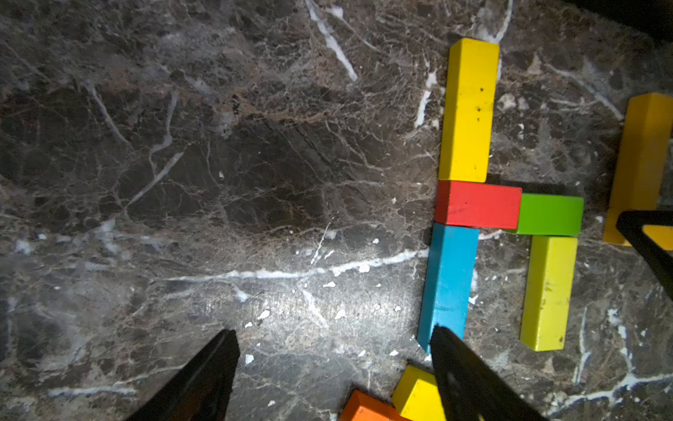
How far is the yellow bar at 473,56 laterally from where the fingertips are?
Right by 9.7 centimeters.
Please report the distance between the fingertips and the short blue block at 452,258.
Approx. 11.5 centimeters.
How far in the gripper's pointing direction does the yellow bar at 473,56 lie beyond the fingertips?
Approx. 12.4 centimeters.
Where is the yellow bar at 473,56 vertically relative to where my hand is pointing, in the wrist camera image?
Up by 10.0 centimeters.
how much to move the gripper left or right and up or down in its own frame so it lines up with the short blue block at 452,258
Right by 8.7 centimeters, down by 2.0 centimeters.
